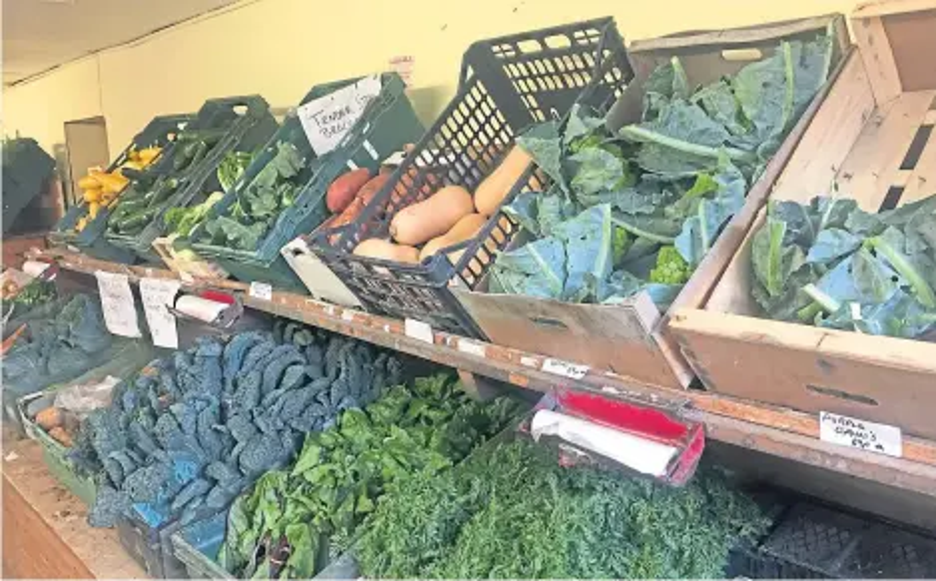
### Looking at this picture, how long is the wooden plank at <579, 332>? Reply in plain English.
Estimated 0.31m.

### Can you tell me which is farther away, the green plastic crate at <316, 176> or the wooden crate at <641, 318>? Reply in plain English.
I think the green plastic crate.

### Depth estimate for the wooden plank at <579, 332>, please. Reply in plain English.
Maybe 1.66m.

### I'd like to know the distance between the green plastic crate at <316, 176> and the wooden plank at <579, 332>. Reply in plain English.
About 0.93m apart.

